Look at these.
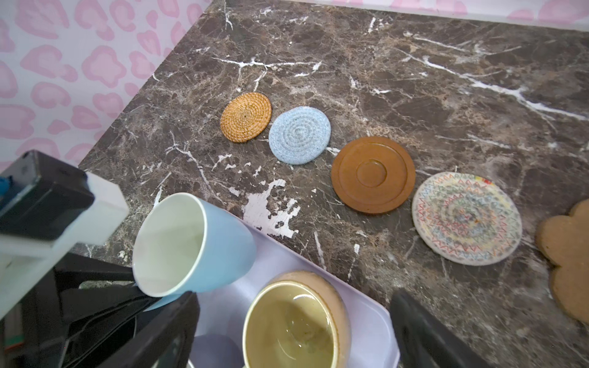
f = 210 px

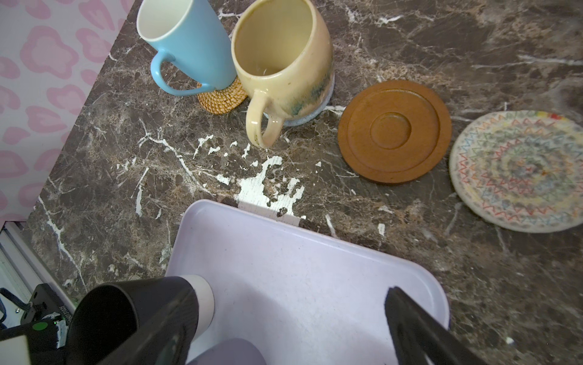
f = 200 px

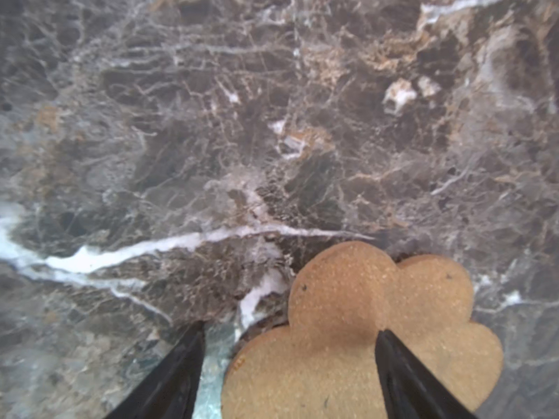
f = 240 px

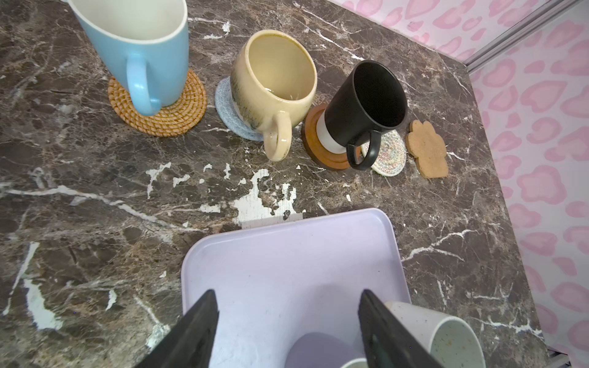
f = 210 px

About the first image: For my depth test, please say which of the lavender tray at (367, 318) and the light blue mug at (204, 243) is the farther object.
The lavender tray.
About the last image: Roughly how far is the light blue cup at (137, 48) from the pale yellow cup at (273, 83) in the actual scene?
166 mm.
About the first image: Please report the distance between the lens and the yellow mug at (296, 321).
238 mm.
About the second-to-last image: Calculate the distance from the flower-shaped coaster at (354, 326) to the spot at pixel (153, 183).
100 mm.
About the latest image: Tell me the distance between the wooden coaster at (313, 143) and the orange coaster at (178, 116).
190 mm.
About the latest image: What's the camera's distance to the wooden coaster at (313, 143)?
322 mm.
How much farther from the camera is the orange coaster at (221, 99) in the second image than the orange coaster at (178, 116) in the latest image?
54 mm.
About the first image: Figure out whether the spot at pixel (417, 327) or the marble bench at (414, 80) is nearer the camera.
The spot at pixel (417, 327).
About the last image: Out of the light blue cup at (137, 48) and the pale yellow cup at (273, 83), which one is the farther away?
The pale yellow cup.
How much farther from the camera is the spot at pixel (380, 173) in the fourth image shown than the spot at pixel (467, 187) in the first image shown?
112 mm.
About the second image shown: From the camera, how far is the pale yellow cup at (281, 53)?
244 mm.
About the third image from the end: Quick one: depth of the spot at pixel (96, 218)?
361 mm.
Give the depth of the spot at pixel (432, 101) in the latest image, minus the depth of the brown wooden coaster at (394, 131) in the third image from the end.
275 mm.
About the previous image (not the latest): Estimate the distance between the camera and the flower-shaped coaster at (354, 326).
100 mm.
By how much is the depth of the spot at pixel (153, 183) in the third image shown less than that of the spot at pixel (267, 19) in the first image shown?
400 mm.
